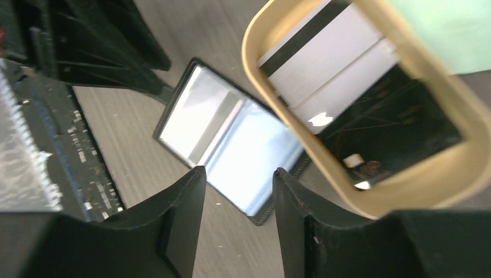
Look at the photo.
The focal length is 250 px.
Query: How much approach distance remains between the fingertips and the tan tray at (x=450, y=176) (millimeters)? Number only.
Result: 14
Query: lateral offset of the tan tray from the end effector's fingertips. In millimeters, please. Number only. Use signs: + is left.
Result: -155
